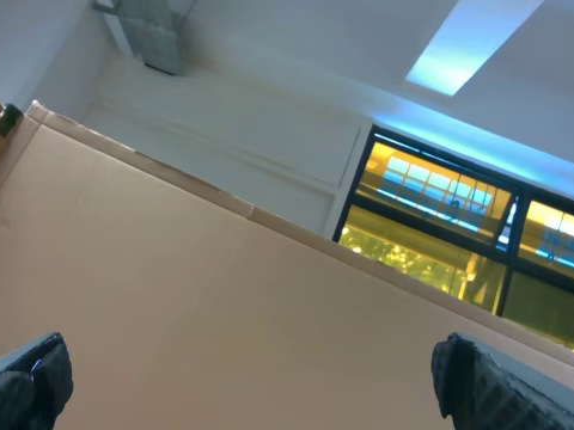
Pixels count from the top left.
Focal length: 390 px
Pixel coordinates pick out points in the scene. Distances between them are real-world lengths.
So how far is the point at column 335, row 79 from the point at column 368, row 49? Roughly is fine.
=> 0.27 m
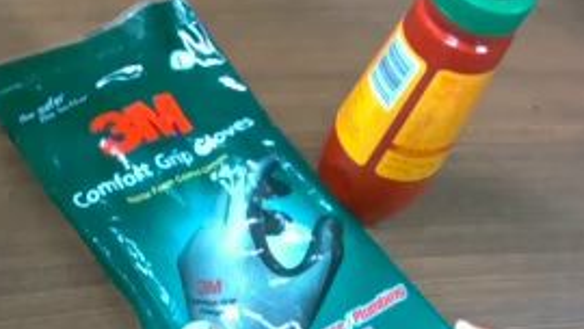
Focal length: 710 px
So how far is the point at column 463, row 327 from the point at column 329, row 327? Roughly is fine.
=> 0.07 m
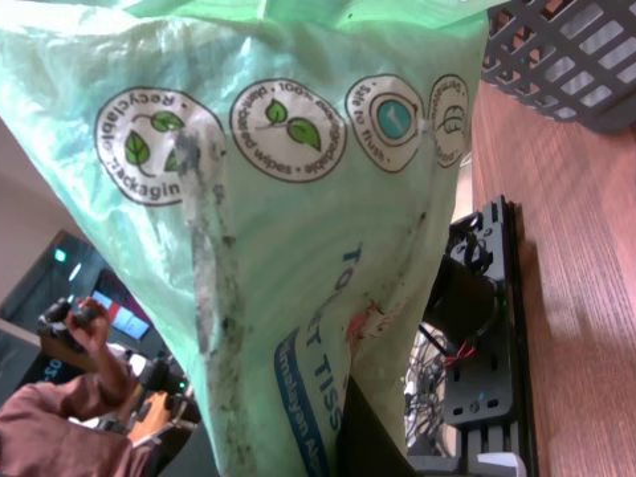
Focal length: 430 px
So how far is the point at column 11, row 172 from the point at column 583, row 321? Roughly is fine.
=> 3.96 m
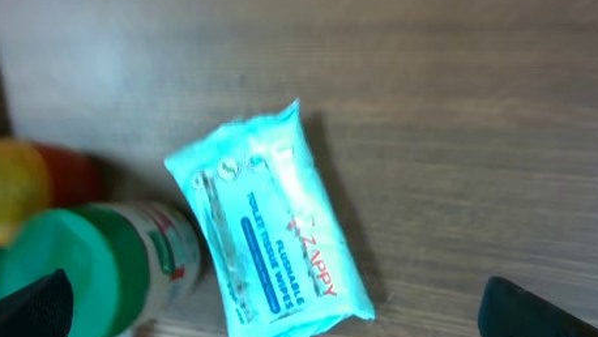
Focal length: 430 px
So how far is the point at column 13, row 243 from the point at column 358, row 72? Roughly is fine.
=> 0.20 m
